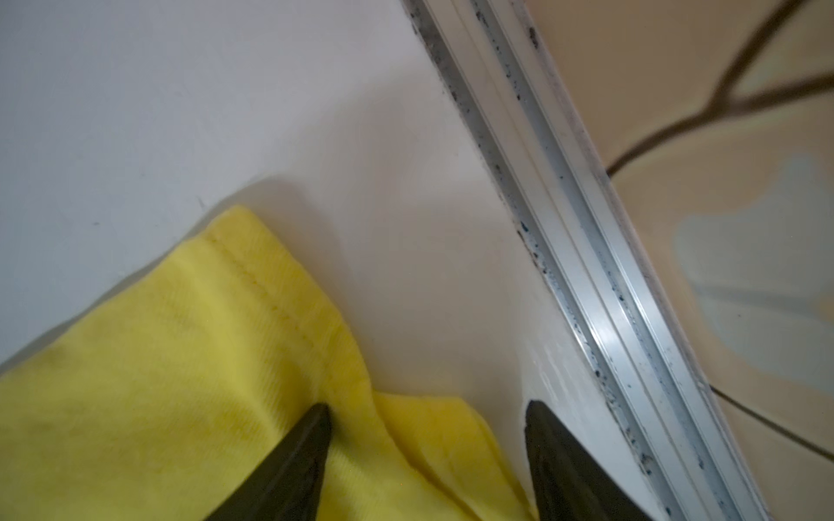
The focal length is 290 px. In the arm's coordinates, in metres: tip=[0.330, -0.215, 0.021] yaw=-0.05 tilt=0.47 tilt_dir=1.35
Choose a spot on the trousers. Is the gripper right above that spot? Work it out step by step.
Trousers: pixel (203, 361)
Spot straight below the gripper: (422, 417)
Gap right in the picture ~ -0.071 m
Gap up in the picture ~ 0.018 m
Picture right, in the arm's axes = (cos(yaw), sin(yaw)) = (cos(-0.05), sin(-0.05)) = (0.999, -0.050)
Picture up, in the arm's axes = (-sin(yaw), cos(yaw)) = (0.050, 0.999)
Move = gap right * picture right + gap up * picture up = -0.071 * (0.999, -0.050) + 0.018 * (0.050, 0.999) = (-0.070, 0.022) m
New position = tip + move = (0.330, -0.215) + (-0.070, 0.022) = (0.260, -0.193) m
Distance to move = sqrt((-0.070)**2 + 0.022**2) = 0.073 m
Lined up (within 0.02 m)? 0.073 >= 0.02, so no
